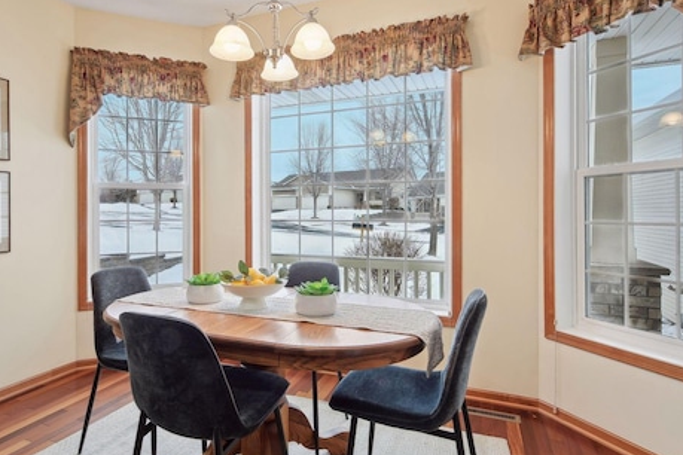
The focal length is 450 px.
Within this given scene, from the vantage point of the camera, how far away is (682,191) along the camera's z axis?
7.42ft

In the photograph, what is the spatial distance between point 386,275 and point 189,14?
2.50m

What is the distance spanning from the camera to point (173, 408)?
1475 millimetres

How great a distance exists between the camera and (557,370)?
2710 millimetres

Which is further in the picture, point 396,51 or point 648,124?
point 396,51

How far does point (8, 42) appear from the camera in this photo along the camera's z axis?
2.73 meters

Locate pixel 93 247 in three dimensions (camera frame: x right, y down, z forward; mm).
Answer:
(-1936, 155, 3340)

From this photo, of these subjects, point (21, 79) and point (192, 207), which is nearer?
point (21, 79)

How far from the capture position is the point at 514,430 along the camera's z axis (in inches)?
102

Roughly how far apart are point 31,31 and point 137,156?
3.55 feet

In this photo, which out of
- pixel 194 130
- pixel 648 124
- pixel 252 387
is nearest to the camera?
pixel 252 387

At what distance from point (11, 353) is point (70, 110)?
5.63 feet

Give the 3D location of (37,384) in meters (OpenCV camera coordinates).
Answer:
(-2.10, 1.08, 2.96)

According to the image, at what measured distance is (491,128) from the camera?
2.86m

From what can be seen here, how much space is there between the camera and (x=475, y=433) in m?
2.54

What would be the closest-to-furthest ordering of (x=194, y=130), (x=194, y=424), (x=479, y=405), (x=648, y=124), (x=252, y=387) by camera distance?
(x=194, y=424), (x=252, y=387), (x=648, y=124), (x=479, y=405), (x=194, y=130)

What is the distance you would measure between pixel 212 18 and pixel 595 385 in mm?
3573

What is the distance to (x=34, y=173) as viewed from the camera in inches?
115

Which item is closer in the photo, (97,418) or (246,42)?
(246,42)

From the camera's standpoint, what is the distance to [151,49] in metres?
3.44

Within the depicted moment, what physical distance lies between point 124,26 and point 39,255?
1.85m

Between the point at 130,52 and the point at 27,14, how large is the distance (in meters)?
0.70

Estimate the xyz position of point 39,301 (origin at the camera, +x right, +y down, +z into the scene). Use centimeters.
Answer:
(-212, 52, 299)
